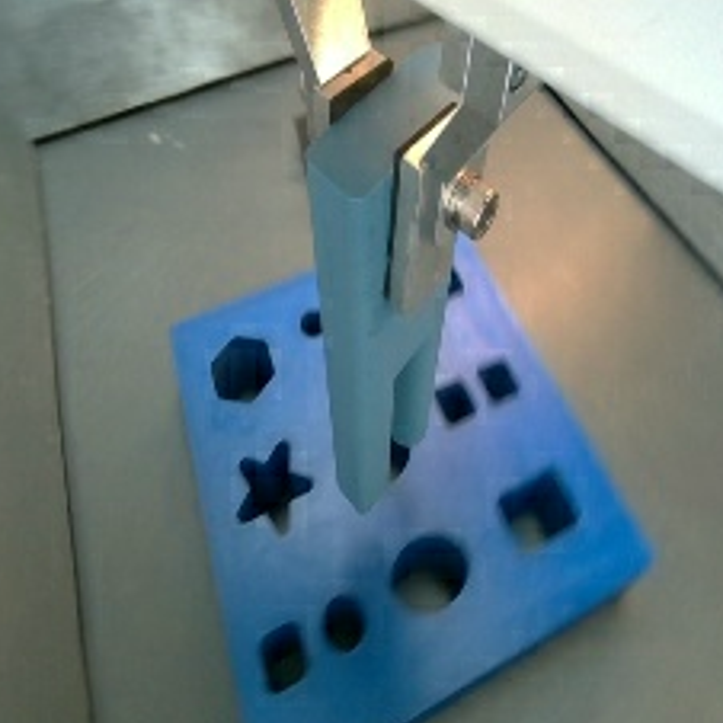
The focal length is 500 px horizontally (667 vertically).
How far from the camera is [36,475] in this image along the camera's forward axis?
1.064ft

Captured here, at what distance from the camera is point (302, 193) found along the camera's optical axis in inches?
19.06

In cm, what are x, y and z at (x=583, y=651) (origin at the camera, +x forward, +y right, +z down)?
(30.5, 13.4, 13.1)

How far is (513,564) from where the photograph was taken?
0.910 feet

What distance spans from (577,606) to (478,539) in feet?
0.184

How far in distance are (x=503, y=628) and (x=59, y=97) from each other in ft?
1.840

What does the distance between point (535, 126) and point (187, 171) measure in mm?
367

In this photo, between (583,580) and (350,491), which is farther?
(583,580)

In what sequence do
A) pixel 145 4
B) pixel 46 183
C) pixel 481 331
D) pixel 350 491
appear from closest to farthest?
pixel 350 491 < pixel 481 331 < pixel 46 183 < pixel 145 4

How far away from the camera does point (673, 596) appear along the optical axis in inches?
12.61

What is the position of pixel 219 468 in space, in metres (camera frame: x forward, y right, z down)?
(0.299, -0.085, 0.048)

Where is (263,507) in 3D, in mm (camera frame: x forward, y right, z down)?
(328, -64, 72)

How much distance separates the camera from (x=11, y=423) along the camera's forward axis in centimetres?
32.8

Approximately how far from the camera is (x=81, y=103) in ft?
1.708

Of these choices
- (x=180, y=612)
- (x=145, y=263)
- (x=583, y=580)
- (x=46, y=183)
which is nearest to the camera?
(x=583, y=580)

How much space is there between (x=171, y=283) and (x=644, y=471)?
38.9 cm

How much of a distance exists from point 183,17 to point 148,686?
49.7 centimetres

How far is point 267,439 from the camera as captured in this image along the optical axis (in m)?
0.309

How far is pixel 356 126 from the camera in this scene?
0.416ft

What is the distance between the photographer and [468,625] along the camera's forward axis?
263mm

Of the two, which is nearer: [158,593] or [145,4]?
[158,593]

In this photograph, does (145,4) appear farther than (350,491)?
Yes

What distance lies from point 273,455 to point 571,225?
0.328 m
